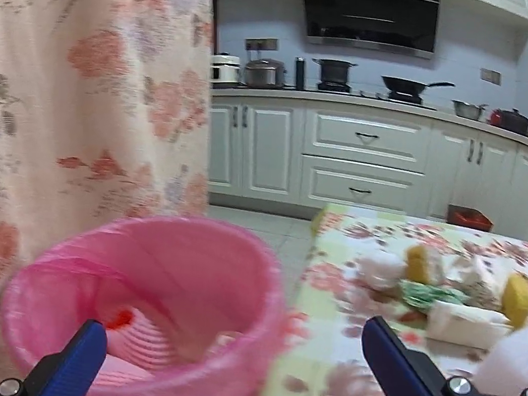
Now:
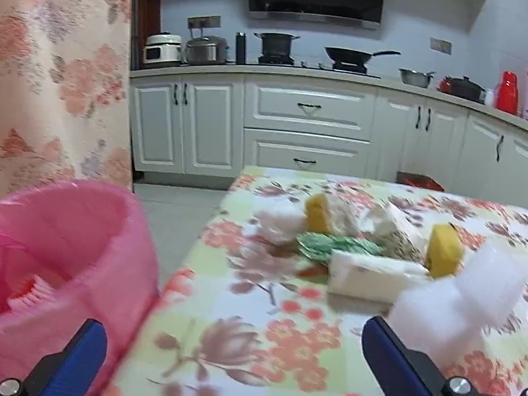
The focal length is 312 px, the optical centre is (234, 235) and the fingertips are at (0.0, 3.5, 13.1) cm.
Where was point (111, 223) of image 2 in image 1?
[229, 262]
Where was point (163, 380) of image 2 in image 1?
out of view
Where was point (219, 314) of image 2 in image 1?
[338, 357]
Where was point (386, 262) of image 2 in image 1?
[476, 311]
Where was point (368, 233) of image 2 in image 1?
[456, 282]
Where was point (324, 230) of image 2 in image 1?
[422, 279]
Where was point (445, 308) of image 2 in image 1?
[527, 354]
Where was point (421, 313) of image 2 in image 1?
[511, 360]
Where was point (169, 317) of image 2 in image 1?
[293, 360]
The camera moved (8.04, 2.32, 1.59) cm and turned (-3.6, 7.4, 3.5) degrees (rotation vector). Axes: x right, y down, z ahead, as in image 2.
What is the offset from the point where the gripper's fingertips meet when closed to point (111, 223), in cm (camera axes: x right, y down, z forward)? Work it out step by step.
Same point in image 1: (229, 262)
Lens distortion: too large to triangulate
Estimated depth ≈ 31.1 cm
Right of the camera ≈ -12.9 cm
Down from the camera ≈ -1.2 cm
From the fingertips = (right, down, depth) − fingertips = (-12.9, -1.2, 31.1) − (0.0, 3.5, 13.1) = (-12.9, -4.7, 18.0) cm
Between the fingers? no
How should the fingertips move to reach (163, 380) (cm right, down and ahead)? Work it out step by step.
Same point in image 1: out of view, so can't triangulate
Estimated depth ≈ 20.3 cm
Right of the camera ≈ -5.1 cm
Down from the camera ≈ 10.4 cm
From the fingertips = (right, down, depth) − fingertips = (-5.1, 10.4, 20.3) − (0.0, 3.5, 13.1) = (-5.1, 6.9, 7.2) cm
Between the fingers? no
